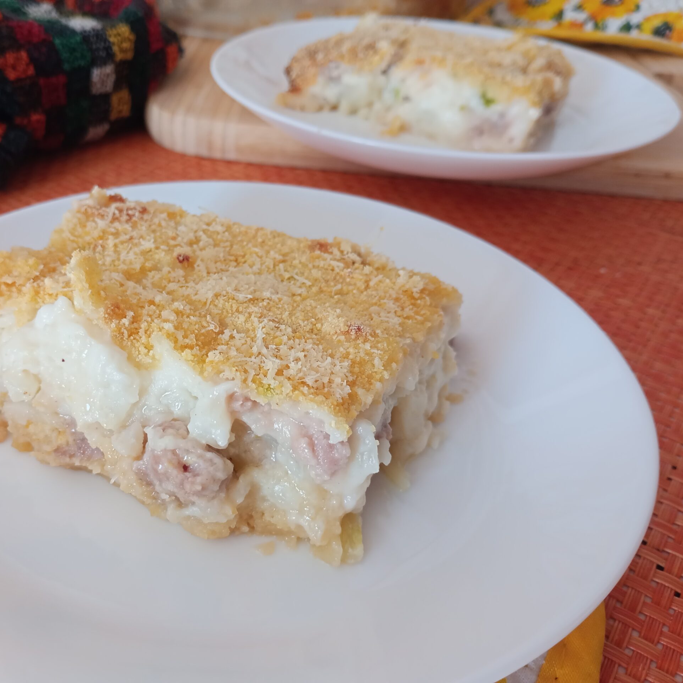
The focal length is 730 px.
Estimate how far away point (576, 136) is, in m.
0.406
